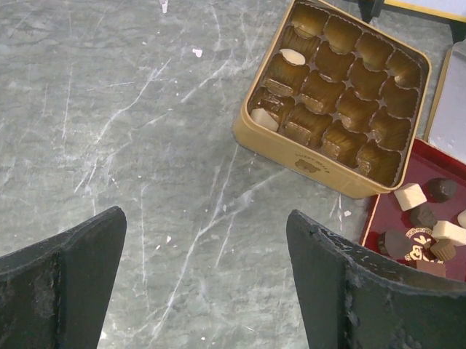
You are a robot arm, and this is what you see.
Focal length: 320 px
[request] how far is the chocolate seen at <451, 231> in front of gripper along the direction its pointing
(Unit: centimeters)
[reply] 10.1 cm
[request] Identify whether the chocolate seen at <451, 231> is left or right of the gripper in the image.
[reply] Right
